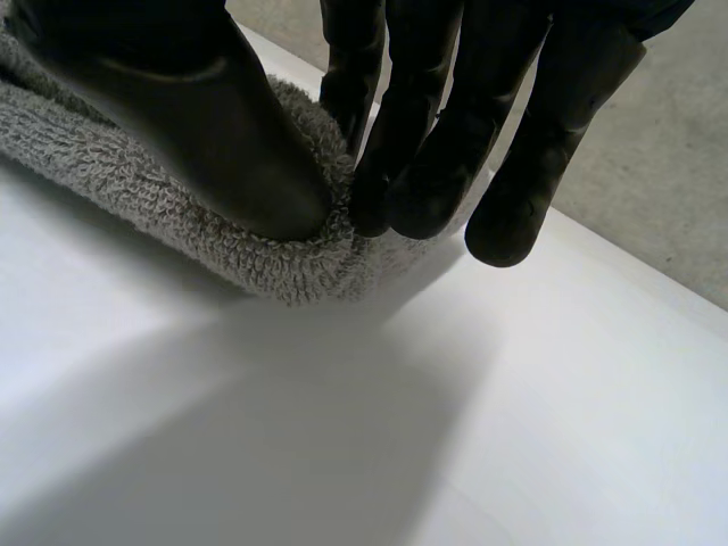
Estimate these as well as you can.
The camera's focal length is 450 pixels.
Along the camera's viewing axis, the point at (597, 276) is 45.5 cm out.
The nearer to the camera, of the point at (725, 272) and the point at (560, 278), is the point at (560, 278).
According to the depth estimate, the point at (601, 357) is 32.9 cm from the camera.
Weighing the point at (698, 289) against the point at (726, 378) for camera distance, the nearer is the point at (726, 378).
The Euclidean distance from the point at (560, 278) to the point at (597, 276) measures 6.6 cm.
